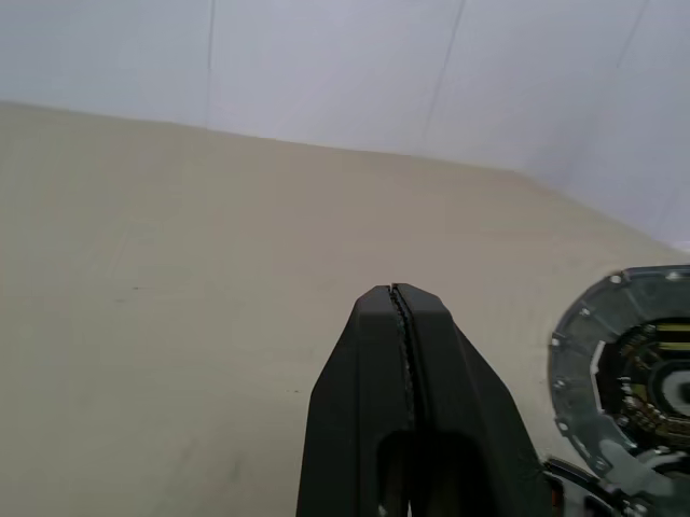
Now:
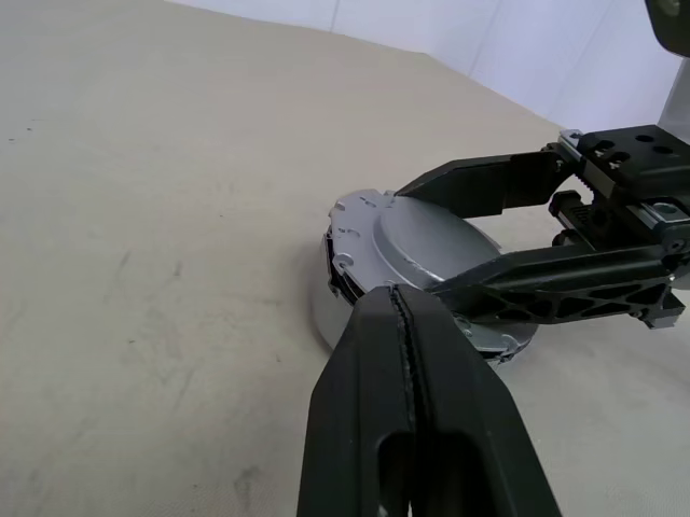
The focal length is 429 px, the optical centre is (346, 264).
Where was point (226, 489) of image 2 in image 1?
out of view
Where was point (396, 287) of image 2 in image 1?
on the gripper
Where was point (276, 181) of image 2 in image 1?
hidden
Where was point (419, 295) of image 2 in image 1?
on the gripper
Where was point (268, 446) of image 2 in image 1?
out of view
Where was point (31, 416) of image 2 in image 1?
out of view
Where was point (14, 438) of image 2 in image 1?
out of view
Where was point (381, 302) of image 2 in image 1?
on the gripper
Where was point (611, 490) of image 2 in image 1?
out of view
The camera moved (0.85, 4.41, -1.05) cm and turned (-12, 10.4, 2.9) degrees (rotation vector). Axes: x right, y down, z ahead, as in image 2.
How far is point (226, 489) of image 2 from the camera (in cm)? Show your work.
Match in image 1: out of view, so can't triangulate
Depth ~ 11.6 cm
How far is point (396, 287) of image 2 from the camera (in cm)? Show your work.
Match in image 1: it moves with the camera, so can't triangulate
Depth ~ 9.6 cm
